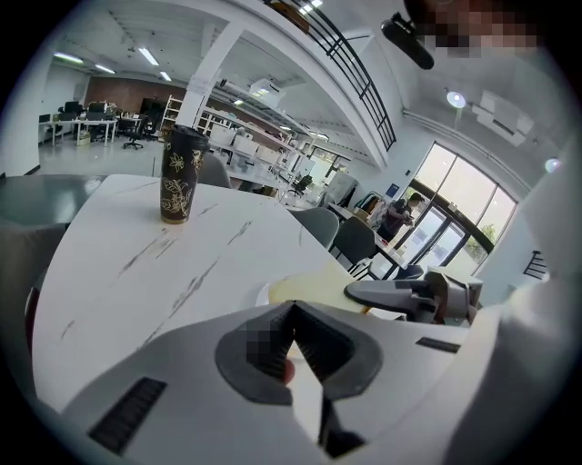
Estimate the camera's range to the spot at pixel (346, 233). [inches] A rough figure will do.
53 in
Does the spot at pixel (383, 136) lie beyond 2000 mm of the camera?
Yes
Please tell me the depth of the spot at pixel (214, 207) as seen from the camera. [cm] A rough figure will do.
40 cm
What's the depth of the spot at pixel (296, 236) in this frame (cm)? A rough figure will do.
51 cm
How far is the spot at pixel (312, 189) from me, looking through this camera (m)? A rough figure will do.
5.39 m
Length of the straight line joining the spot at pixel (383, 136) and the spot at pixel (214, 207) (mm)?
5027 mm
